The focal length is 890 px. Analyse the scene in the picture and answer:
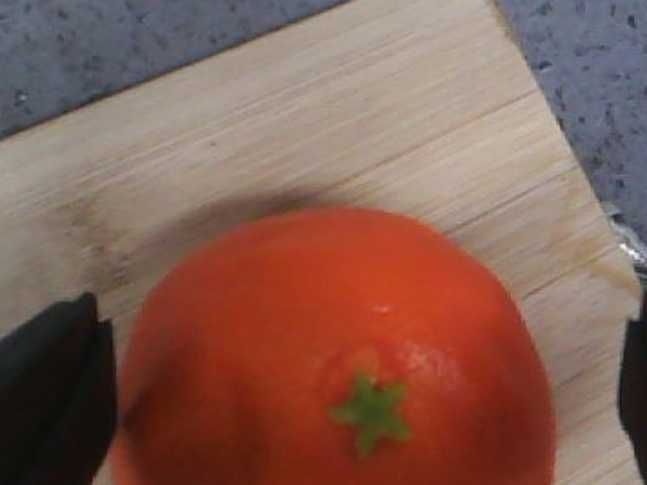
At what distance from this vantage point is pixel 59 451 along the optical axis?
0.10 metres

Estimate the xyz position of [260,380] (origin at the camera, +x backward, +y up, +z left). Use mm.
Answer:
(-122, -18, 8)

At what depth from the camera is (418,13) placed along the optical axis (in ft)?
0.62

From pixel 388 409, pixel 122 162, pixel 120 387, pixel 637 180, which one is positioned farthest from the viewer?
pixel 637 180

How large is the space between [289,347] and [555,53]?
4.77 inches

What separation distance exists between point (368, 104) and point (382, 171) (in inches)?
0.57

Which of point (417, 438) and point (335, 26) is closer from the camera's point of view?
point (417, 438)

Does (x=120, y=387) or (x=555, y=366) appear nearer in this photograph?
(x=120, y=387)

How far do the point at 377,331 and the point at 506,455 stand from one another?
24mm

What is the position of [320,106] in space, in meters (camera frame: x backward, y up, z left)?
(-0.183, 0.028, 0.001)

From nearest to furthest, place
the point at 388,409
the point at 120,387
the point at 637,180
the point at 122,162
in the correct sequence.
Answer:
1. the point at 388,409
2. the point at 120,387
3. the point at 122,162
4. the point at 637,180

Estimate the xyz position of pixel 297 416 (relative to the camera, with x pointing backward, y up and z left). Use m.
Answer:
(-0.119, -0.022, 0.003)

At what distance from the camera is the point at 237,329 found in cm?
12.6

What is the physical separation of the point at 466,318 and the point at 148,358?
47 mm

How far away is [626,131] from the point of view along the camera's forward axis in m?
0.21

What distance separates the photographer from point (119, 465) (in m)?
0.14

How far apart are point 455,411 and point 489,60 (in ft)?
0.31

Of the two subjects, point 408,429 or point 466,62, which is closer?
point 408,429

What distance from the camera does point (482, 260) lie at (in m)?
0.18

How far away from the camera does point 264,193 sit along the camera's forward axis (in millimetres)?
179

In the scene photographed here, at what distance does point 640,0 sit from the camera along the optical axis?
0.21m

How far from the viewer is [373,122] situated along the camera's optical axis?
0.604 ft

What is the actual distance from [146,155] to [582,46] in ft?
0.35
